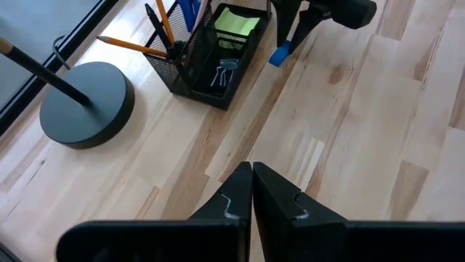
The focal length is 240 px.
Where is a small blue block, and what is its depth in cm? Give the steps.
Pixel: (280, 54)
Edge pixels: (272, 64), (290, 42)
Size in the image = sqrt((290 - 272)^2 + (64 - 42)^2) = 28 px
Actual size ≈ 4.0 cm
Depth = focal length * actual size / size in the image = 240 * 4.0 / 28 = 34.3 cm
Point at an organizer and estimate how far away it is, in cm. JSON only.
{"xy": [212, 44], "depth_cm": 37.6}
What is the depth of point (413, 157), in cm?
29.7
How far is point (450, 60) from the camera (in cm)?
34.0
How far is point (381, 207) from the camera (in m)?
0.28
